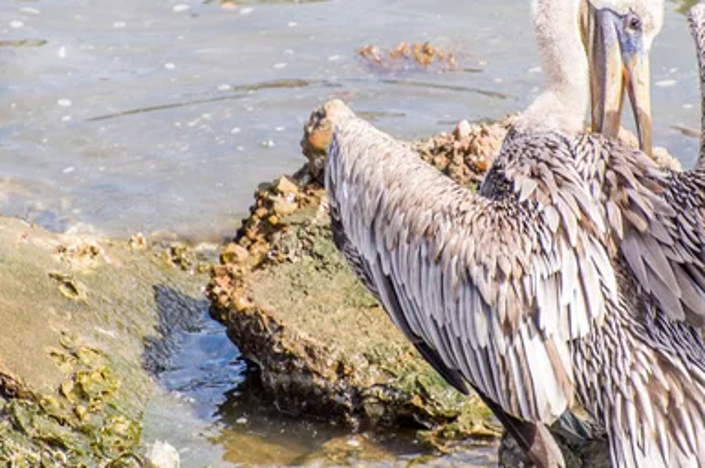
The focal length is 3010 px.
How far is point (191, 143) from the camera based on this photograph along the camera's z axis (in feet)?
56.4

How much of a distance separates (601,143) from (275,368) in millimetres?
2399

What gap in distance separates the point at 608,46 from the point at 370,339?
1.37 metres

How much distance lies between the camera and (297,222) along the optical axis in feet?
39.2

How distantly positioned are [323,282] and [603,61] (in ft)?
5.01

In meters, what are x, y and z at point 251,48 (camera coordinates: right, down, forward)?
(-0.65, -1.20, 19.41)

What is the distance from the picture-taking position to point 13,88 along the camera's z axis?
18656mm

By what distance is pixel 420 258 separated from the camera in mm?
8775

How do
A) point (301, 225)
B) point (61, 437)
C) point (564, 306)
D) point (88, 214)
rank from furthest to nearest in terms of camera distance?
point (88, 214), point (301, 225), point (61, 437), point (564, 306)

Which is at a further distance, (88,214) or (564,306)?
(88,214)

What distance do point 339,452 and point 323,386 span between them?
12.5 inches

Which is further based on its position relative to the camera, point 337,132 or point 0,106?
point 0,106

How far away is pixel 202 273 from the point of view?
1353 centimetres

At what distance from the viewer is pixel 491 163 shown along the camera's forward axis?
1047 cm

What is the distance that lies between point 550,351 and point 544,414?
216mm

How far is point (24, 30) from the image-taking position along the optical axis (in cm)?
2007

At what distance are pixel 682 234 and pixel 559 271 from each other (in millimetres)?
373

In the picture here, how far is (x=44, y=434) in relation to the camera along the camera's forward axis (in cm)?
973

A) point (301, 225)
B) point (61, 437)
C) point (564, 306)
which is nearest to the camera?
point (564, 306)

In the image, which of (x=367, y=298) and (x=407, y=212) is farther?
(x=367, y=298)

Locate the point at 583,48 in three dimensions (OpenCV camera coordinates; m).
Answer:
(0.81, -0.66, 10.60)

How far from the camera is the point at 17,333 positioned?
10.5 m

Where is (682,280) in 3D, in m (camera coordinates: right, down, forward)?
(0.89, 0.13, 8.13)
